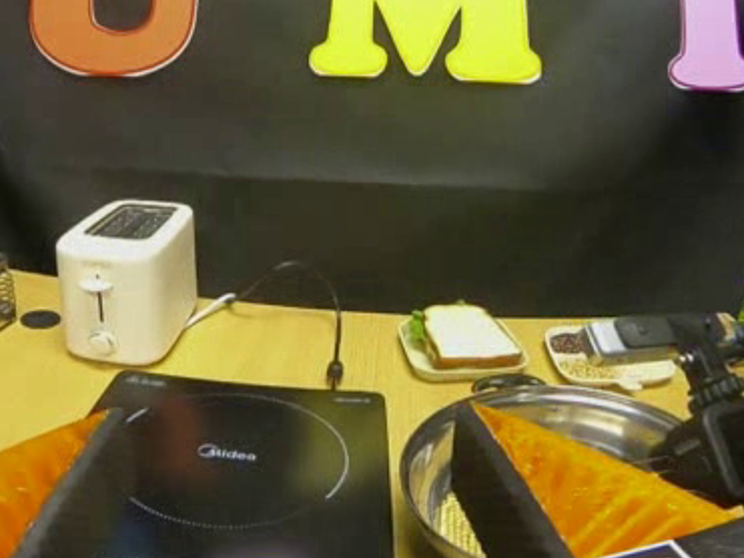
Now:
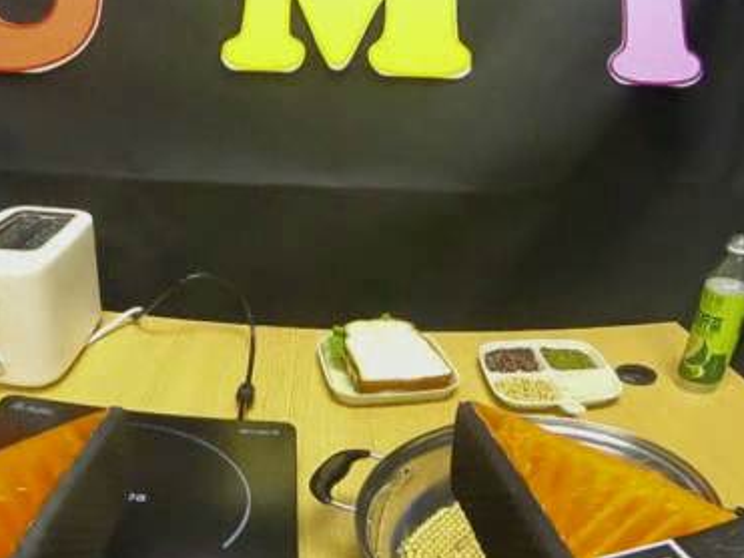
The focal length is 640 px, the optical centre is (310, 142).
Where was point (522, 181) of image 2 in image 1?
[588, 179]
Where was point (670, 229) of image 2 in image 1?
[725, 225]
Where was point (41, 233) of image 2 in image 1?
[146, 225]
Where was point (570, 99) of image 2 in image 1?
[633, 102]
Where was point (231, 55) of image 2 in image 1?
[318, 61]
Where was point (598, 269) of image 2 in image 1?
[657, 263]
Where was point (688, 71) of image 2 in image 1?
[742, 76]
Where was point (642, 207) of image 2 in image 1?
[698, 204]
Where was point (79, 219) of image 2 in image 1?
[180, 212]
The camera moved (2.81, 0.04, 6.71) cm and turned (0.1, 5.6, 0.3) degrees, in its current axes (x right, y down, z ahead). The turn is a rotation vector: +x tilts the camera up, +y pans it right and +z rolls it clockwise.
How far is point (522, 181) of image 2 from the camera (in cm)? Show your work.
Same point in image 1: (588, 179)
Lens distortion: too large to triangulate
Estimated depth ~ 81.8 cm
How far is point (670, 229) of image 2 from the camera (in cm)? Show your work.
Same point in image 1: (725, 225)
Lens distortion: too large to triangulate
Estimated depth ~ 83.1 cm
